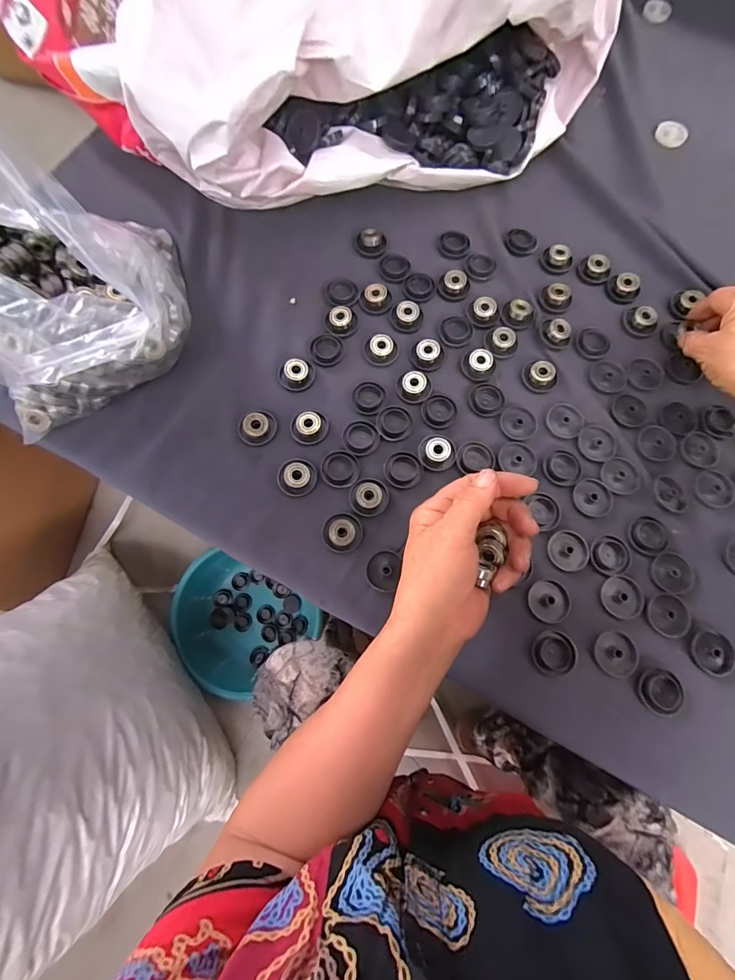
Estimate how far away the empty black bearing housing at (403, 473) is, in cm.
36.3
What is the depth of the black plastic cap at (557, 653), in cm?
32.5
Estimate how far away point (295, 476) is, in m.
0.349
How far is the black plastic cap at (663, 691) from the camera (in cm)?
31.6
